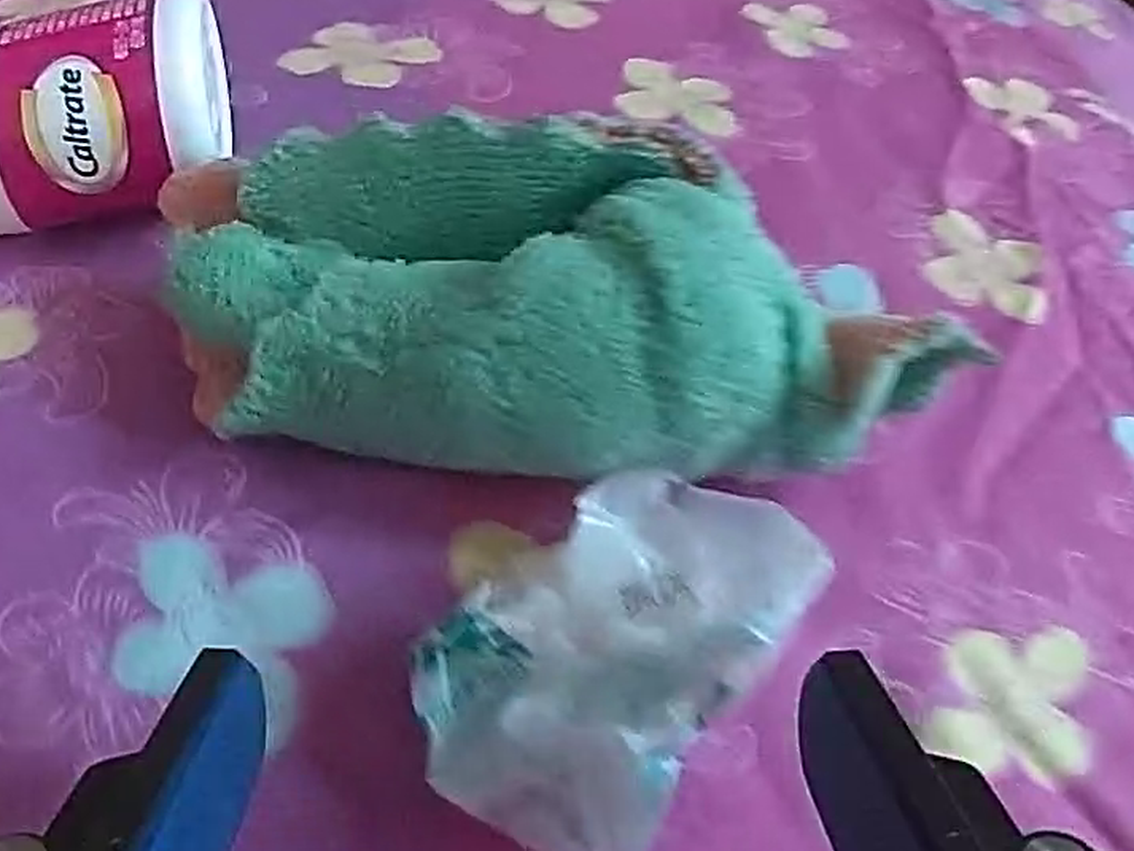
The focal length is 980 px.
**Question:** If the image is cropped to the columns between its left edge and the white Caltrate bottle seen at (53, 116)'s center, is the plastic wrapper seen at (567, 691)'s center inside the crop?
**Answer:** no

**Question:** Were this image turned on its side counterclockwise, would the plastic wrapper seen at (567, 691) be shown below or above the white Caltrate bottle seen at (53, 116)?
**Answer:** above

